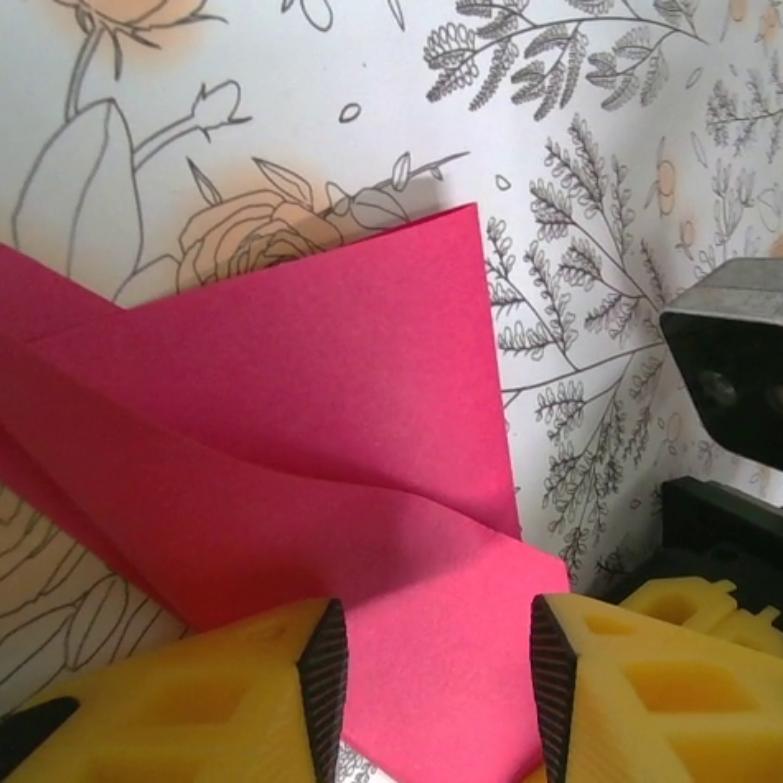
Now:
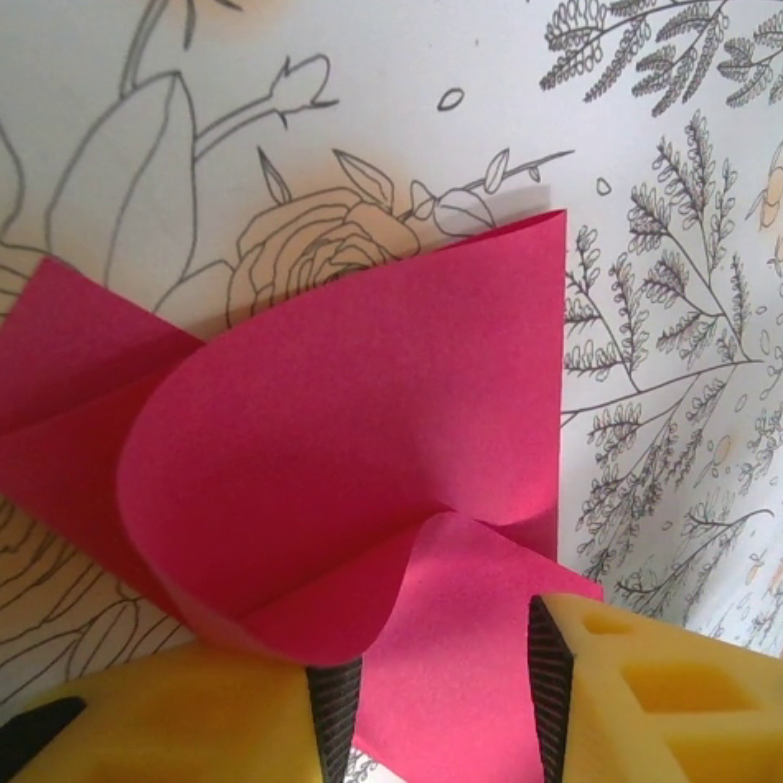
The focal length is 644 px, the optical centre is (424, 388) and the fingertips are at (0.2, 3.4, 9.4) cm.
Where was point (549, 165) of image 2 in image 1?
[449, 165]
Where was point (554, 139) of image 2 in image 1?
[449, 143]
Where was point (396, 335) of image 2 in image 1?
[334, 316]
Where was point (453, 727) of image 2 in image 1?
[441, 719]
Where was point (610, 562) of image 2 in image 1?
[585, 542]
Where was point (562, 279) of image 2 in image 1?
[483, 265]
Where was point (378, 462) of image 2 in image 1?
[334, 433]
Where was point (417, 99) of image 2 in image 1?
[320, 114]
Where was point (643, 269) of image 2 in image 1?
[556, 255]
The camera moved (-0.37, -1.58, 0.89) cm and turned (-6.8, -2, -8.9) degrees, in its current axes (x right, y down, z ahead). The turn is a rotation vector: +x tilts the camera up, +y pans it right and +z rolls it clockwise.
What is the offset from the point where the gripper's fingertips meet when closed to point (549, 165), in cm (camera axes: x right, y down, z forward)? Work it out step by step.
Same point in image 1: (449, 165)
Lens distortion: small
Without the rotation = (449, 165) rotated by (6.8, 2, 8.9) degrees = (515, 84)
Disparity in y = 84 - 165 = -81 px
Pixels from centre = 84 - 388 = -304 px
Depth = (focal length * move down - pixels from centre * move ahead) / disparity = (644 * (-1.58) - (-304) * 0.89) / (-81) = (-1017.52 - (-270.56)) / (-81) = -746.96 / (-81) = 9.2 cm
Right of the camera = (x - centre x) * depth / focal length = (549 - 424) * 9.2 / 644 = 1.8 cm
Down from the camera = (y - centre y) * depth / focal length = (165 - 388) * 9.2 / 644 = -3.2 cm
Offset = (right, down, depth) - fingertips = (1.8, -3.2, 9.2) - (0.2, 3.4, 9.4) = (1.6, -6.6, -0.2) cm
Would the fingertips close on that exact spot? no
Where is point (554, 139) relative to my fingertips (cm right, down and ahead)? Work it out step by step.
Same point in image 1: (449, 143)
Lens distortion: small
Without the rotation = (449, 143) rotated by (6.8, 2, 8.9) degrees = (519, 59)
Disparity in y = 59 - 139 = -80 px
Pixels from centre = 59 - 388 = -329 px
Depth = (focal length * move down - pixels from centre * move ahead) / disparity = (644 * (-1.58) - (-329) * 0.89) / (-80) = (-1017.52 - (-292.81)) / (-80) = -724.71 / (-80) = 9.1 cm
Right of the camera = (x - centre x) * depth / focal length = (554 - 424) * 9.1 / 644 = 1.8 cm
Down from the camera = (y - centre y) * depth / focal length = (139 - 388) * 9.1 / 644 = -3.5 cm
Offset = (right, down, depth) - fingertips = (1.8, -3.5, 9.1) - (0.2, 3.4, 9.4) = (1.6, -6.9, -0.3) cm
Would the fingertips close on that exact spot? no
